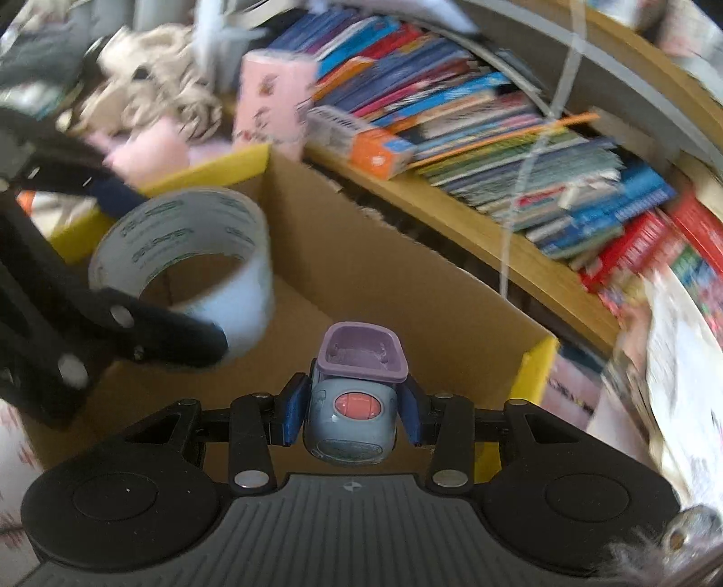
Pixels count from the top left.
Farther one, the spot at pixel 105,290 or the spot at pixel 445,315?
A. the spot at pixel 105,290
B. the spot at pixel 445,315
B

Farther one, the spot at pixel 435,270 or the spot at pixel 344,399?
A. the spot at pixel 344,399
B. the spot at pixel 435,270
B

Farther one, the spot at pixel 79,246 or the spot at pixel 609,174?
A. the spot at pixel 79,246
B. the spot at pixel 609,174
B

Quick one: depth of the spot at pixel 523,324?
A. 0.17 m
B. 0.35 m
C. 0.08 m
A

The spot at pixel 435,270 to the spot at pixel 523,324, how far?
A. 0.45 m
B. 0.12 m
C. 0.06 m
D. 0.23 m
C

